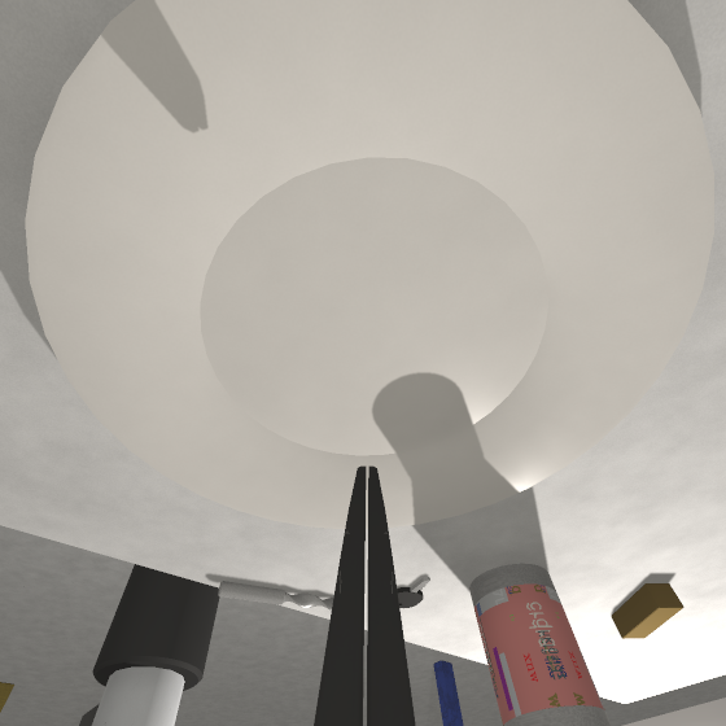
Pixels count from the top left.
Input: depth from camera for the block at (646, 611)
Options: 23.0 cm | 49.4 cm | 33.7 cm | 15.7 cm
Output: 33.7 cm
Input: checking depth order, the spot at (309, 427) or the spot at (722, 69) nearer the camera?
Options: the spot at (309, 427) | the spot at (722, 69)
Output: the spot at (722, 69)
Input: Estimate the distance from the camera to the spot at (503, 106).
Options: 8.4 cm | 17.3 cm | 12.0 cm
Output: 12.0 cm
